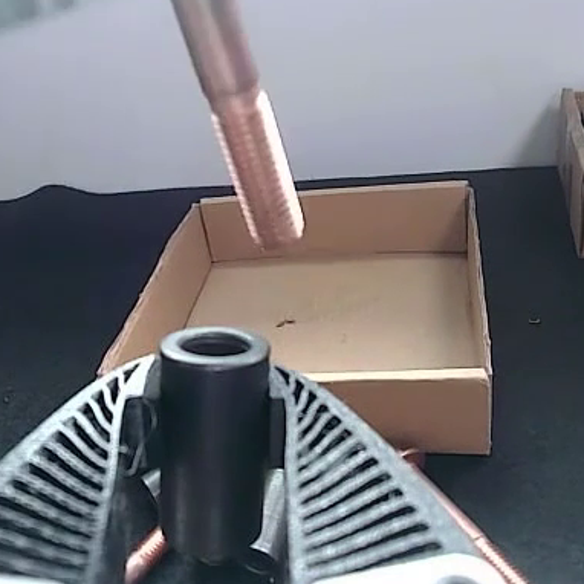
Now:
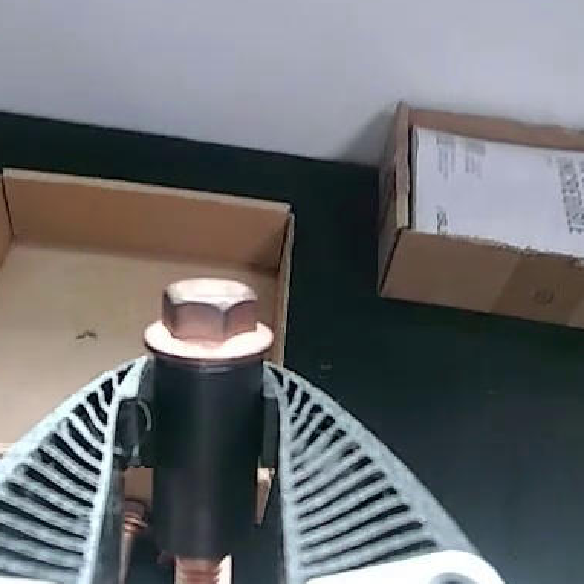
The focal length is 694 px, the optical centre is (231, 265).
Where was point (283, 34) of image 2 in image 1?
[435, 47]
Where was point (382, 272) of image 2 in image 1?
[579, 237]
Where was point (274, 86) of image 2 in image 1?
[435, 100]
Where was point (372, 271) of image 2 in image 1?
[569, 241]
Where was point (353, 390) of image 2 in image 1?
[568, 336]
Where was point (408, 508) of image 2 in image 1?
on the gripper
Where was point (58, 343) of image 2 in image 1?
[260, 331]
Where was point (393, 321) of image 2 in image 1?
out of view
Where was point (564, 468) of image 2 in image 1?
out of view
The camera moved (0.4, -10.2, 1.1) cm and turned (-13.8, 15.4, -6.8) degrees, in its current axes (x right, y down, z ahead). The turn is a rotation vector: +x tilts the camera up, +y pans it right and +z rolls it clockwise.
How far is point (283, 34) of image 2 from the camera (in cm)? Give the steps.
Same point in image 1: (435, 47)
Lens distortion: small
Corrected for the turn = (435, 47) rotated by (13.8, -15.4, 6.8) degrees = (289, -122)
Disparity in y = -122 − 34 = -156 px
Pixels from centre = -122 − 265 = -387 px
Depth = (focal length × move down − pixels from centre × move ahead) / disparity = (694 × (-10.2) − (-387) × 1.1) / (-156) = (-7078.8 − (-425.7)) / (-156) = -6653.1 / (-156) = 42.6 cm
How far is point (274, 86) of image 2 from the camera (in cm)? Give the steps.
Same point in image 1: (435, 100)
Lens distortion: small
Corrected for the turn = (435, 100) rotated by (13.8, -15.4, 6.8) degrees = (280, -63)
Disparity in y = -63 − 86 = -149 px
Pixels from centre = -63 − 265 = -328 px
Depth = (focal length × move down − pixels from centre × move ahead) / disparity = (694 × (-10.2) − (-328) × 1.1) / (-149) = (-7078.8 − (-360.8)) / (-149) = -6718 / (-149) = 45.1 cm
